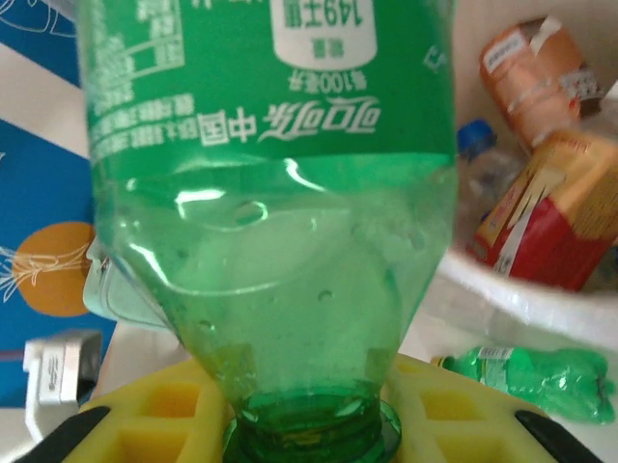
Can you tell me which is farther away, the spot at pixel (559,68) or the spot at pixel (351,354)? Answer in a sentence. It would be the spot at pixel (559,68).
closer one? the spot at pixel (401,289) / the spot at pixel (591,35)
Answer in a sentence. The spot at pixel (401,289) is nearer.
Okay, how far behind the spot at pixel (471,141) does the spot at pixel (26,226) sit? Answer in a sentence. The spot at pixel (26,226) is 28.3 cm farther back.
